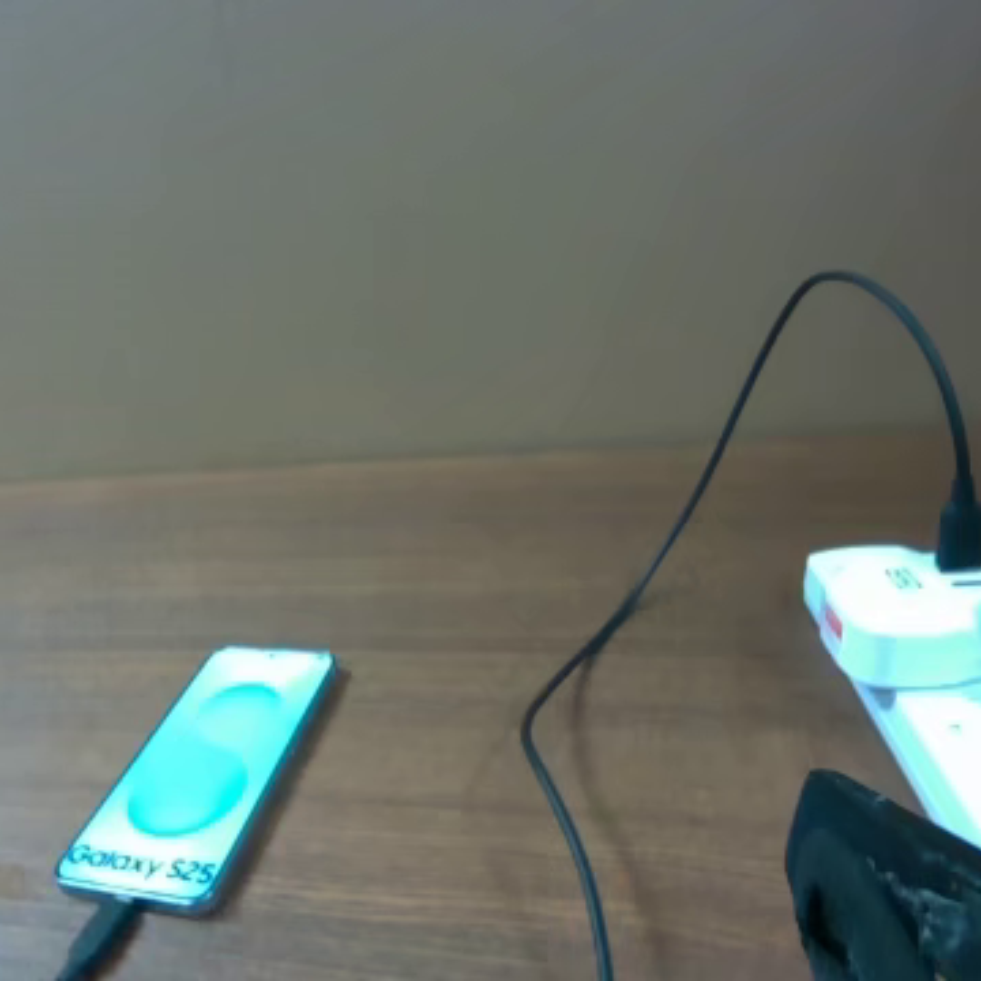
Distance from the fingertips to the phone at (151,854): 10.6 in.
